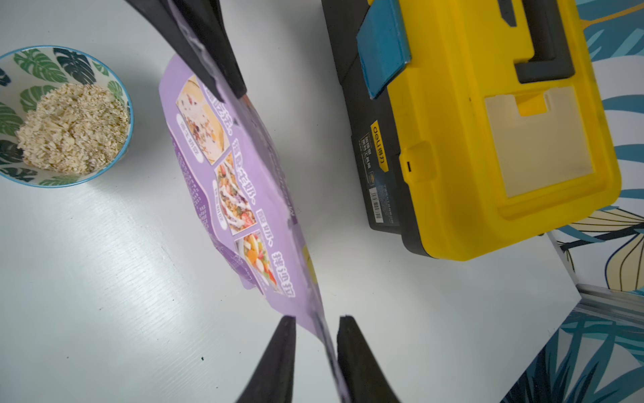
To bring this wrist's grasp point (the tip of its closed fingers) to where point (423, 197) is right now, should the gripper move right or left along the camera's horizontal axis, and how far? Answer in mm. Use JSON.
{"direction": "right", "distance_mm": 86}

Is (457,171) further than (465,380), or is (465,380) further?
(465,380)

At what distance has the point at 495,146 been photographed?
161 millimetres

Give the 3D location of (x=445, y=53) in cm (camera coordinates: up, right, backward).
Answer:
(9.3, 8.9, -15.5)

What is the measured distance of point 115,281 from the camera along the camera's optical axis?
0.249 metres

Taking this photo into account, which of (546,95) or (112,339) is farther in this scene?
(112,339)

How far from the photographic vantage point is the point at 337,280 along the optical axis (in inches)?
12.13

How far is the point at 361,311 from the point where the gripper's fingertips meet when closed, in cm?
24.5

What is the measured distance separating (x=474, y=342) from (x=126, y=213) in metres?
0.510

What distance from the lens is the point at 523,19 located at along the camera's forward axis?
0.585ft

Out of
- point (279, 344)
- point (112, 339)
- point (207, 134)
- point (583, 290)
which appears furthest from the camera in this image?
point (583, 290)

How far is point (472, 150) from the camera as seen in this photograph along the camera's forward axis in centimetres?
15.3

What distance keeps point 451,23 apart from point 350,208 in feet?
0.696

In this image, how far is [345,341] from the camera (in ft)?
0.259

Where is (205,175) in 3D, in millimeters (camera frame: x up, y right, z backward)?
(16, -81, -165)

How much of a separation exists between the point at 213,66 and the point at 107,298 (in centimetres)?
28.2

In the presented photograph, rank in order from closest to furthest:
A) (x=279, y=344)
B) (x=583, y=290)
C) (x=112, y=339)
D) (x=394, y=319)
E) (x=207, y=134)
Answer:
(x=279, y=344)
(x=207, y=134)
(x=112, y=339)
(x=394, y=319)
(x=583, y=290)

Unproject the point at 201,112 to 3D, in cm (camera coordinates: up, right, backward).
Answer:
(4.9, -7.0, -13.8)

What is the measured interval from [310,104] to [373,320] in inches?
11.63

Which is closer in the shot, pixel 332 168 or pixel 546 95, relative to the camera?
pixel 546 95

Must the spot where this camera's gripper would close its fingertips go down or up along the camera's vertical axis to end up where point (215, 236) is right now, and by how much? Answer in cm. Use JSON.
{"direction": "up", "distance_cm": 2.3}

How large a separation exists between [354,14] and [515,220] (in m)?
0.232

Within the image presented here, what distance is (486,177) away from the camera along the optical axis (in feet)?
0.504

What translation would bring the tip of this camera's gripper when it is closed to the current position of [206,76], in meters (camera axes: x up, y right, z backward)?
(0.100, -0.048, -0.003)

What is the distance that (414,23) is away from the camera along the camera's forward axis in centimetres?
17.1

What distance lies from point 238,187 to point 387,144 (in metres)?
0.165

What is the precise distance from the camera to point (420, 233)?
0.630 ft
